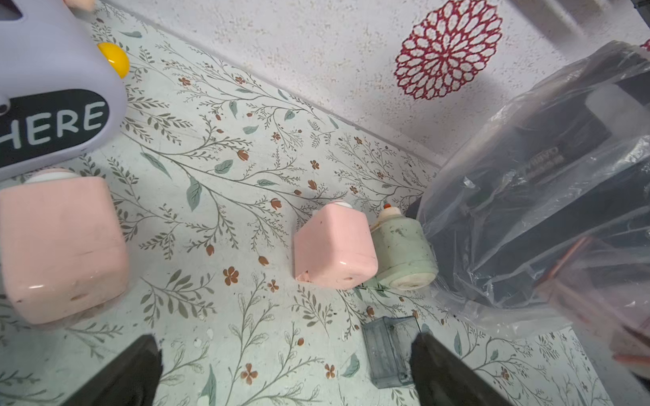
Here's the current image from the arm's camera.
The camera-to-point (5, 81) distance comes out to 133 mm.
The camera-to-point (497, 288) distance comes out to 325 mm.
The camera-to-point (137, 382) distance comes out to 74 mm.
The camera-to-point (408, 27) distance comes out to 447 mm.
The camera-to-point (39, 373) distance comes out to 149 mm.
